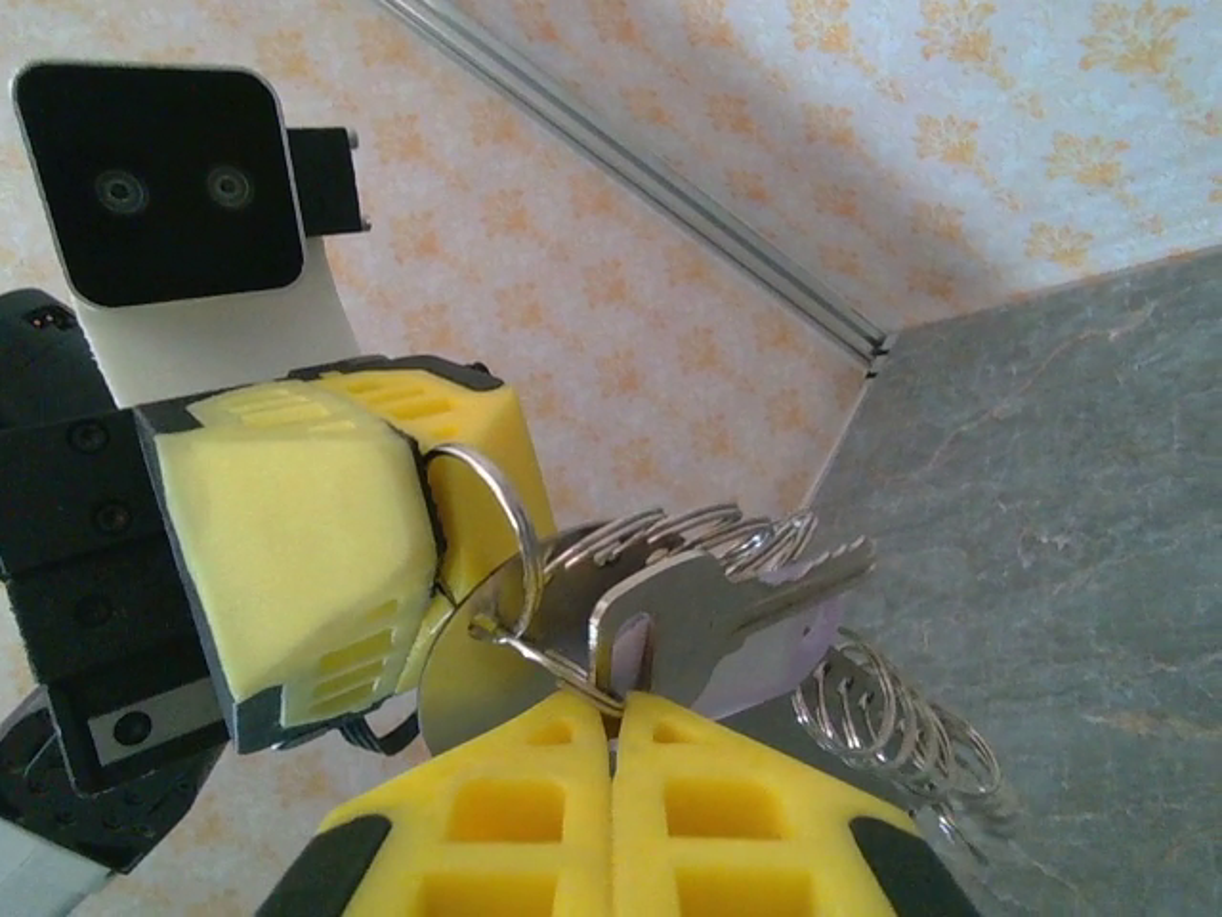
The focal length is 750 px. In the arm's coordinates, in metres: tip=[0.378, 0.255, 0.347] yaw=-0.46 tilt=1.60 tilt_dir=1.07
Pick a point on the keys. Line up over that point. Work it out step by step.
Keys: pixel (697, 612)
Where the gripper would land: (621, 733)
Gap right in the image ≈ 0.013 m
Gap up in the image ≈ 0.012 m
Image right, in the arm's axes = (cos(yaw), sin(yaw)) = (cos(-0.46), sin(-0.46)) = (0.896, -0.444)
Image up, in the arm's axes = (-sin(yaw), cos(yaw)) = (0.444, 0.896)
Move = gap right × image right + gap up × image up = 0.013 × (0.896, -0.444) + 0.012 × (0.444, 0.896) = (0.017, 0.005) m
Target = tip + move = (0.378, 0.255) + (0.017, 0.005) = (0.395, 0.260) m
Length of the move = √(0.017² + 0.005²) = 0.018 m
Lined up before moving (within 0.02 m)? 0.018 < 0.02, so yes
